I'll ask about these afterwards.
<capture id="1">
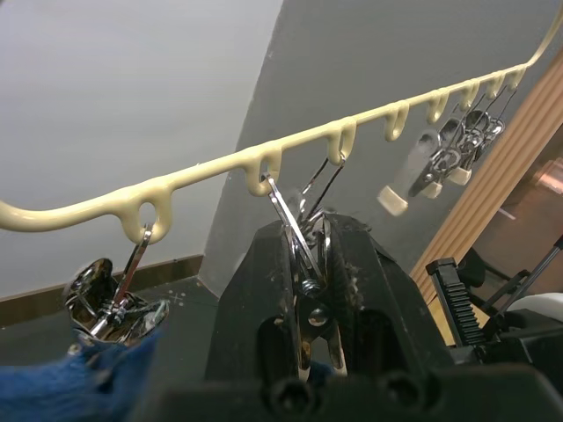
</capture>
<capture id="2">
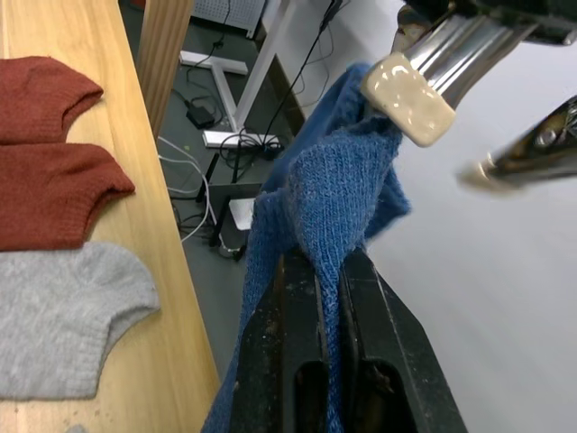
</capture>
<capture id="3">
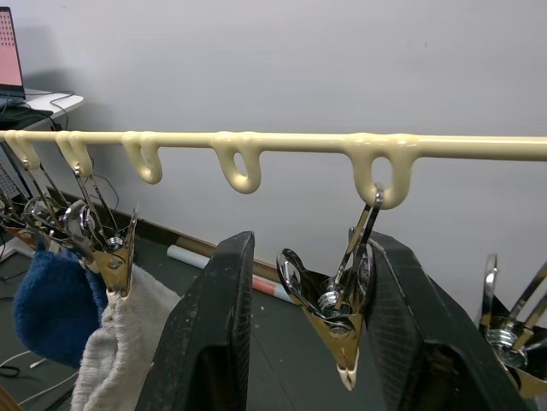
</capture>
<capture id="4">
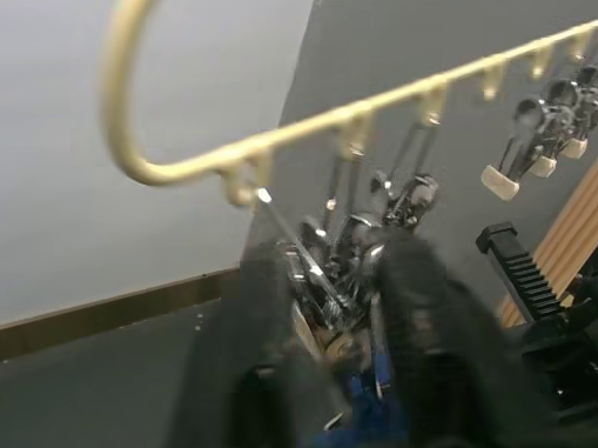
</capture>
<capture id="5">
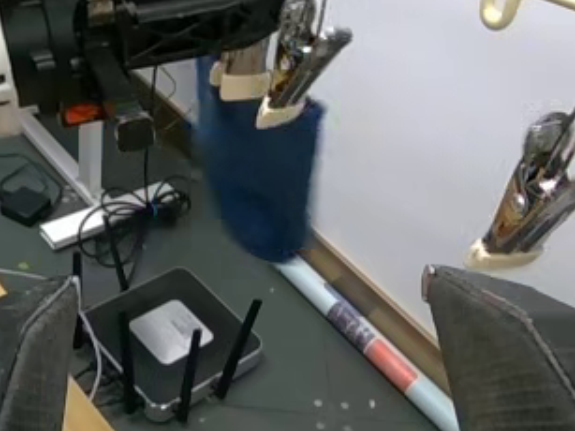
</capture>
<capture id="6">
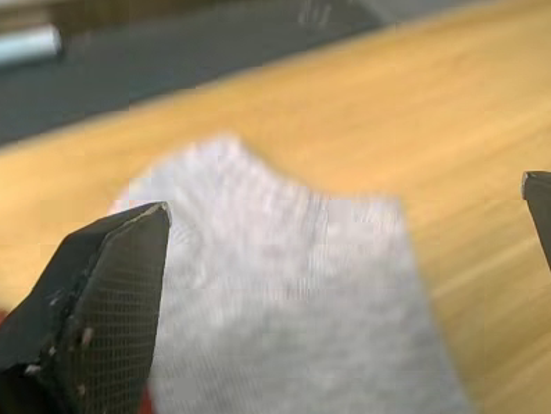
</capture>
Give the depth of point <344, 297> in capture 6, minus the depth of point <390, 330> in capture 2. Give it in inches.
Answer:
3.5 in
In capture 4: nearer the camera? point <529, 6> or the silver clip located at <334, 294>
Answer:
the silver clip located at <334, 294>
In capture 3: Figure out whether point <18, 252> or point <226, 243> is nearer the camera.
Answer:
point <226, 243>
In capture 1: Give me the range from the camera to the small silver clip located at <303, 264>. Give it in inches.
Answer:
~3.5 in
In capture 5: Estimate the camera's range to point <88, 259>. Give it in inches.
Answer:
~50.3 in
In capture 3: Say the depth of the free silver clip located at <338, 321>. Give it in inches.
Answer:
~3.8 in
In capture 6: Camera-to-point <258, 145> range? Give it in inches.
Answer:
~7.0 in
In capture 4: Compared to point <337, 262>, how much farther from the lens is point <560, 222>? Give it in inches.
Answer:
~13.9 in
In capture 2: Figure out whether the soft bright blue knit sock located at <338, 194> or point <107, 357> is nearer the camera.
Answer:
the soft bright blue knit sock located at <338, 194>
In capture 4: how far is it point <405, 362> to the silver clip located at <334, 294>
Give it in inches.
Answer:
~1.3 in
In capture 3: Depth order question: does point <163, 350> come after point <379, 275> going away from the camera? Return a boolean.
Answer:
false
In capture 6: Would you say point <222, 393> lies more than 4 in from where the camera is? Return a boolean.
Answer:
true
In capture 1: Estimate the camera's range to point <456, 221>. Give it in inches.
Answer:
~17.6 in
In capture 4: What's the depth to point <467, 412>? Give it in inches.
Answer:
~2.5 in
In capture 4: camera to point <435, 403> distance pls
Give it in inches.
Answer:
~2.6 in
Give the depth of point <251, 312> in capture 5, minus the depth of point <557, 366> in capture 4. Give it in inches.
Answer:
34.9 in
